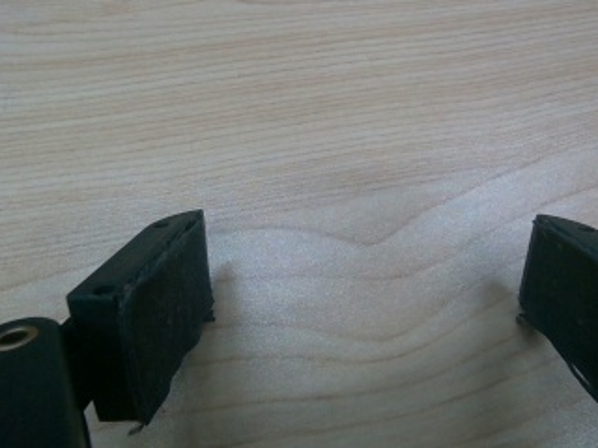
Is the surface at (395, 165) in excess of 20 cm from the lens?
No.
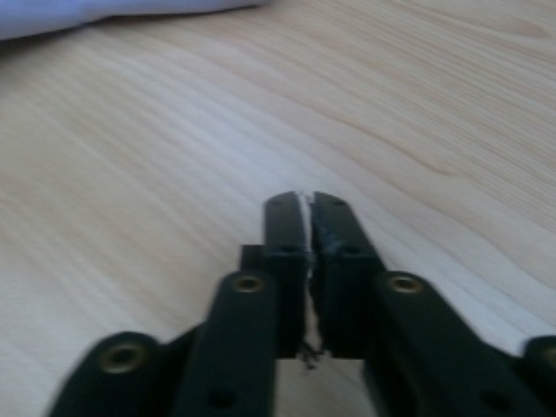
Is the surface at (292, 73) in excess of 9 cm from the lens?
Yes.
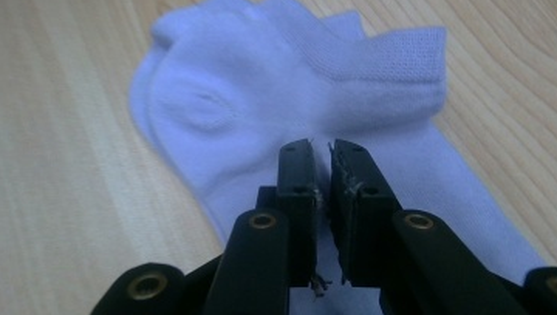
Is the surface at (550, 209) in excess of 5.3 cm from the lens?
Yes.
